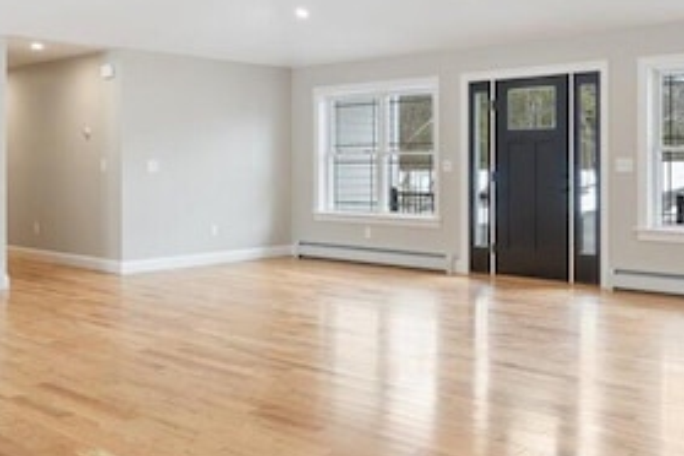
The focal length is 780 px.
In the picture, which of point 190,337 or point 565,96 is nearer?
point 190,337

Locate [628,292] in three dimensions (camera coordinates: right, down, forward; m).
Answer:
(2.60, 0.59, 6.80)

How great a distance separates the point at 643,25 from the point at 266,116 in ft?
16.3

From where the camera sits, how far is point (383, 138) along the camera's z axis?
927 centimetres

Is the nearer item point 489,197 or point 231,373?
point 231,373

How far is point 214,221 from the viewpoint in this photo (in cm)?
958

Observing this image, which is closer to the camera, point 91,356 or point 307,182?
point 91,356

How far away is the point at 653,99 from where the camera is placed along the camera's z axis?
22.1ft

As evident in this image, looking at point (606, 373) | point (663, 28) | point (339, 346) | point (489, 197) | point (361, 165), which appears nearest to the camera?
point (606, 373)

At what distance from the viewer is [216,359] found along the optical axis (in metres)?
4.90

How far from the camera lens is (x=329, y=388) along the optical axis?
4.14 metres

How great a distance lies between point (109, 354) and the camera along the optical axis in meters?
5.13

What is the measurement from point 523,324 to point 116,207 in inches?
199

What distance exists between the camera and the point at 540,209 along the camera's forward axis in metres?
7.63

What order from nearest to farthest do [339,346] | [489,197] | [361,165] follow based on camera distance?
[339,346], [489,197], [361,165]

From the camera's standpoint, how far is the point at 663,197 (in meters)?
6.77

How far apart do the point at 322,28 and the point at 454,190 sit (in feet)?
7.34

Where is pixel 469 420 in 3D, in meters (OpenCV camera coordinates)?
(0.59, 0.87, 3.54)

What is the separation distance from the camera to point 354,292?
23.6 ft

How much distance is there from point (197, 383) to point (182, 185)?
5.19 metres

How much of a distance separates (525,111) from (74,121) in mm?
5244

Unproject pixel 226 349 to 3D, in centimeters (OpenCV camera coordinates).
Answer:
(-69, 75, 514)

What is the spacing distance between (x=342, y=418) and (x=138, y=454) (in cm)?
86
